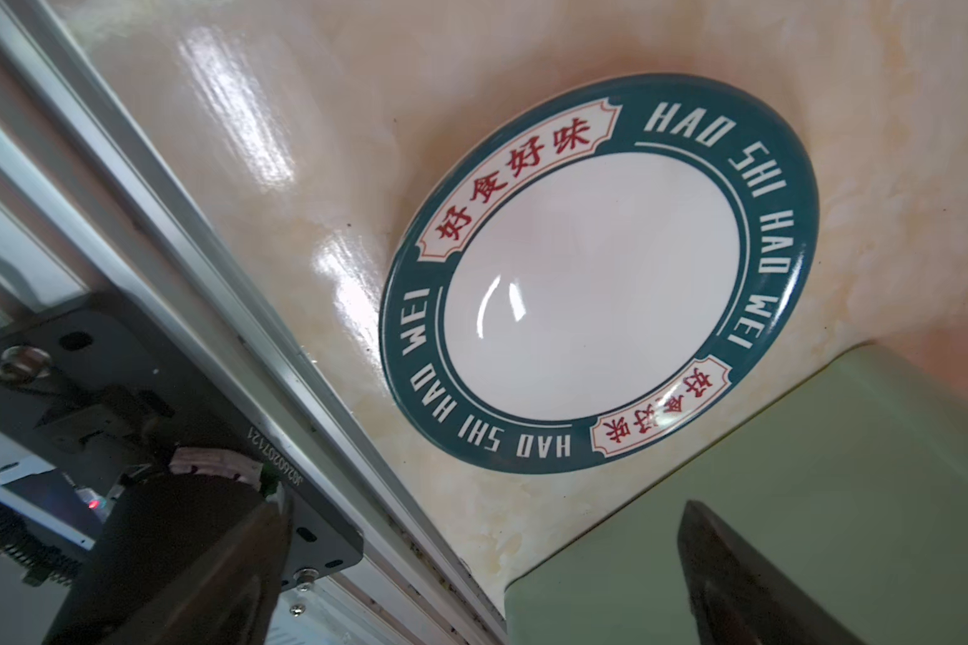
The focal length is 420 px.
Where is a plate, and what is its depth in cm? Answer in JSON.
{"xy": [601, 267], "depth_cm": 17.1}
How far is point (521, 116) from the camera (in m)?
0.119
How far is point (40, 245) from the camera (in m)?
0.133
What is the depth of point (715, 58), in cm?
14.3
